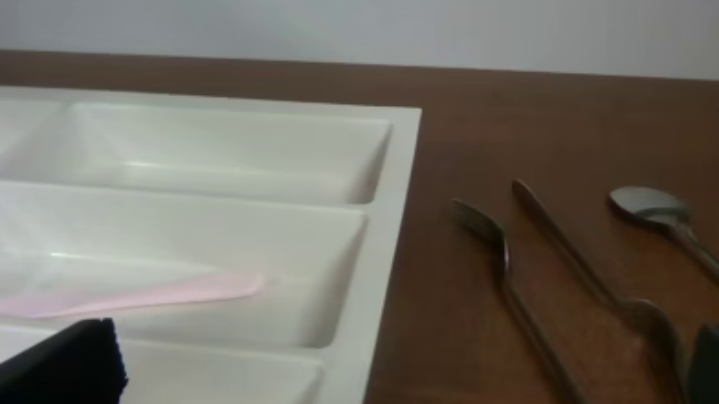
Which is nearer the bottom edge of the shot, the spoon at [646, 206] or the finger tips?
The finger tips are nearer the bottom of the shot than the spoon at [646, 206].
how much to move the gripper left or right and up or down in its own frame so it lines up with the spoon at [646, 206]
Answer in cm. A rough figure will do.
Aligning the claw with the spoon at [646, 206] in the tool frame takes 17 cm right and 14 cm down.
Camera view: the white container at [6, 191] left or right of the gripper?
Looks like left.
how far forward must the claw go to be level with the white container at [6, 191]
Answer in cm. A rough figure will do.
Still 24 cm.
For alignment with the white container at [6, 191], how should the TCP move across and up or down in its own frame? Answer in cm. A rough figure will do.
The gripper should go 24 cm left and 11 cm down.
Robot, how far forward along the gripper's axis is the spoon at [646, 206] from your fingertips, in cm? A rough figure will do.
28 cm forward.
